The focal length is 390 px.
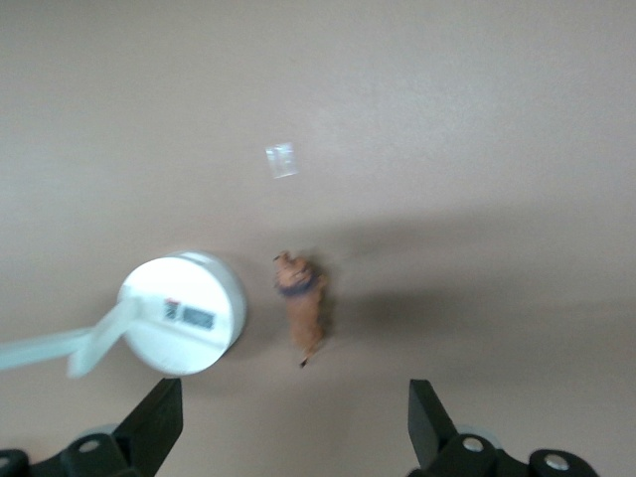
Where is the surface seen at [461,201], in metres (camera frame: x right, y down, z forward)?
(0.122, -0.036, 0.334)

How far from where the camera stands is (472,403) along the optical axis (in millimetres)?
367

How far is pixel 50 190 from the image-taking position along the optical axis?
1.312ft

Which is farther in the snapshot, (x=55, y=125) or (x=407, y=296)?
(x=55, y=125)

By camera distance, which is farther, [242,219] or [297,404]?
[297,404]

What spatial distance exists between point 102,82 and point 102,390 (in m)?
0.334

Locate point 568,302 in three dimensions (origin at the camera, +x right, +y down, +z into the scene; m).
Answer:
(0.217, 0.052, 0.335)

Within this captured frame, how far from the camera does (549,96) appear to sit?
30.7 centimetres

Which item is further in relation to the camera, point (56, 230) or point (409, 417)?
point (56, 230)

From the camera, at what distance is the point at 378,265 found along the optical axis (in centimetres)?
35.7

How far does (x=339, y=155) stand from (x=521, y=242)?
17.6cm

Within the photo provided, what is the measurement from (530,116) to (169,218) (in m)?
0.339

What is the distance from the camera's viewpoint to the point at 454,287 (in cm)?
34.9

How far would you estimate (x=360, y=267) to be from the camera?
360mm

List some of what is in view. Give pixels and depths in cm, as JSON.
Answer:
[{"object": "small reddish-brown lion statue", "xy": [303, 311], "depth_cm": 32.8}]

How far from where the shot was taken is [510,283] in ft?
1.115

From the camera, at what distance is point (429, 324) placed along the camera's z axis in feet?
1.178

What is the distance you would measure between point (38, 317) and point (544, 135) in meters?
0.547
